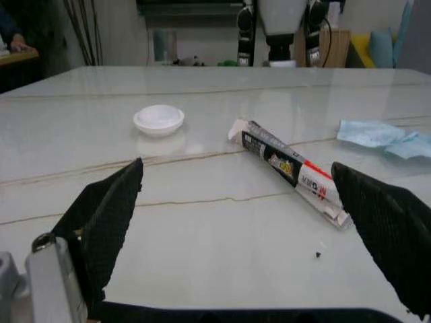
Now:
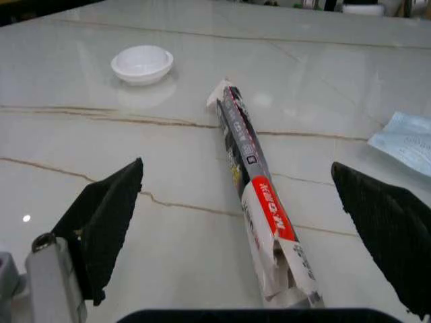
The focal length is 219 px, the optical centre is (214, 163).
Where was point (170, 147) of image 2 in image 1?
[220, 170]
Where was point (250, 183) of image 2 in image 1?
[304, 165]
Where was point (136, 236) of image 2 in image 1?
[241, 223]
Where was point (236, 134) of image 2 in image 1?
[276, 145]
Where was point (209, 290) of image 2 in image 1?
[304, 231]
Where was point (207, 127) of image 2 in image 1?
[237, 152]
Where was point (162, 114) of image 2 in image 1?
[197, 152]
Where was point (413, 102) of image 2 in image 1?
[342, 115]
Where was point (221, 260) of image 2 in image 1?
[299, 216]
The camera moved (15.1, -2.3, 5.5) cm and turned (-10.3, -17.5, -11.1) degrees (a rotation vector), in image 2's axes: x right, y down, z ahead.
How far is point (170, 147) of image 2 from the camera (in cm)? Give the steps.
Match in image 1: (220, 170)
Lens distortion: small
Without the rotation = (220, 170) rotated by (10.3, 17.5, 11.1) degrees = (292, 138)
Shift in x = 292 - 170 = 122 px
Pixels from centre = 292 - 214 = 78 px
Depth = (focal length * move right - pixels from centre * move ahead) / shift = (219 * 15.1 - 78 * 5.5) / 122 = (3306.9 - 429) / 122 = 2877.9 / 122 = 23.6 cm
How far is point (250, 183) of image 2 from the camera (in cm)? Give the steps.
Match in image 1: (304, 165)
Lens distortion: small, but non-square pixels can throw off triangulation
Depth: about 15.0 cm
